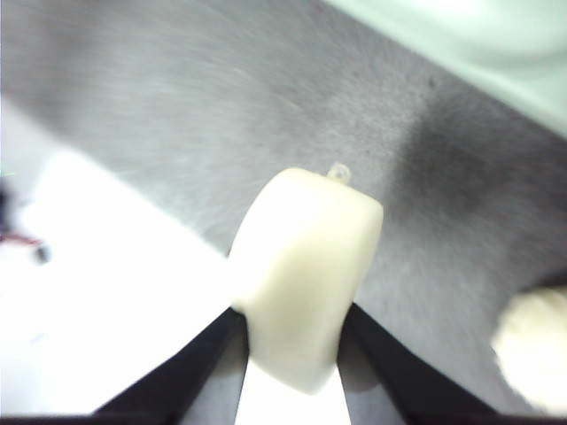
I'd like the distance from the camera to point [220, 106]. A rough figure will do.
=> About 0.23 m
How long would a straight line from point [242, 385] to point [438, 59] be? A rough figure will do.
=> About 0.13 m
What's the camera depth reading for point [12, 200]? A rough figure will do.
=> About 0.29 m
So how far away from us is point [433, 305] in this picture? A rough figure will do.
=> About 0.21 m
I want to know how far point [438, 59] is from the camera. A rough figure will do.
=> About 0.14 m
